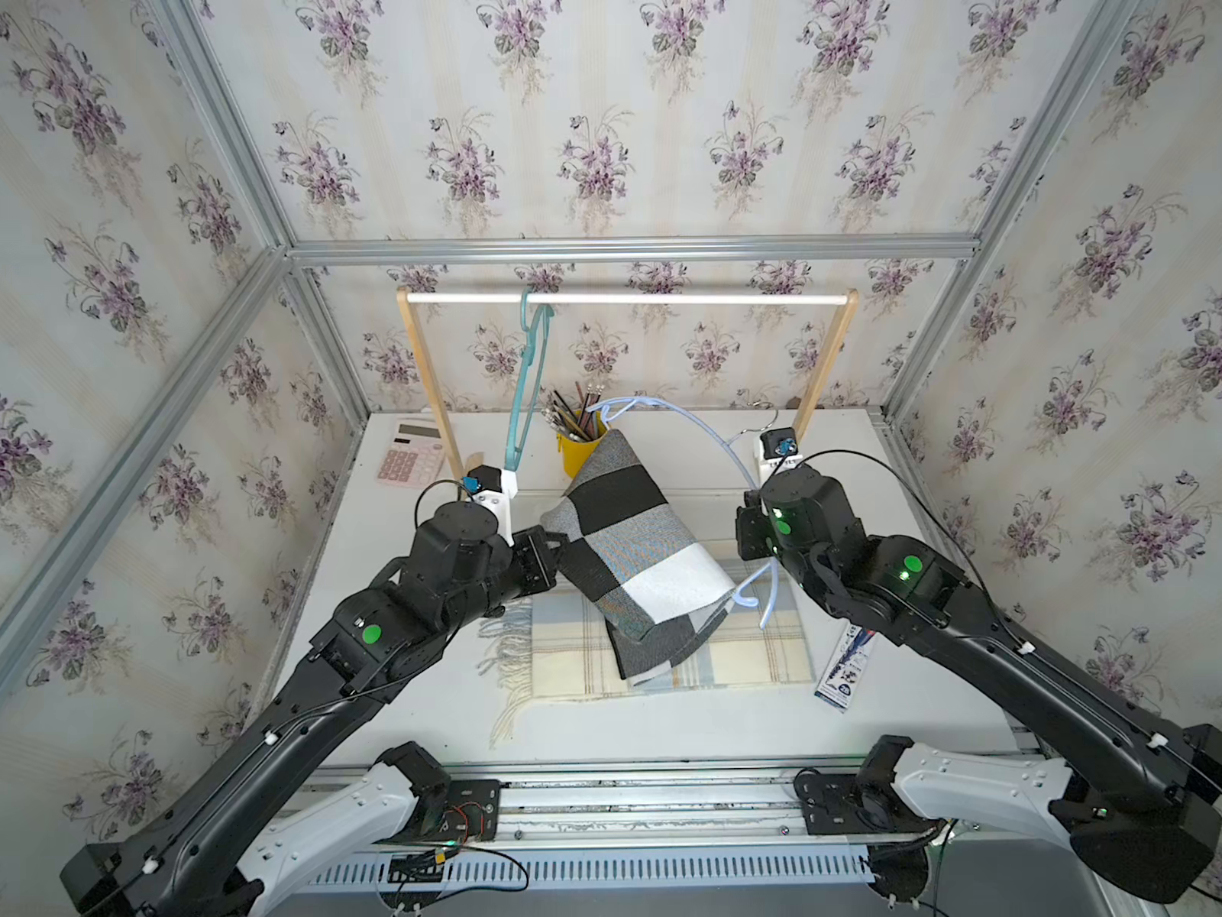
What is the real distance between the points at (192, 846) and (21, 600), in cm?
33.2
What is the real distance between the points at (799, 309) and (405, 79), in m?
0.76
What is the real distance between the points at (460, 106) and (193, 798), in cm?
87.9
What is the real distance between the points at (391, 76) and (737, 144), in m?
0.52
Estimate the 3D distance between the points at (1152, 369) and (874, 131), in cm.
50.4
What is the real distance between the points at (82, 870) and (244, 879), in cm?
11.9
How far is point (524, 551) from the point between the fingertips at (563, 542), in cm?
10.8
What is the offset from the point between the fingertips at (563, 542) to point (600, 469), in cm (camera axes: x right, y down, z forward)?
4.4, -8.8, 7.4
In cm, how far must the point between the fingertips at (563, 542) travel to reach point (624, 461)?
15.2
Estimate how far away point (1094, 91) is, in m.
0.77
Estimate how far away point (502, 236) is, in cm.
98.4
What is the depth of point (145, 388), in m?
0.70
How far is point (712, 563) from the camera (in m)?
0.68
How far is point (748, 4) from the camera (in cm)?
74.4
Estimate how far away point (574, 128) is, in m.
0.85
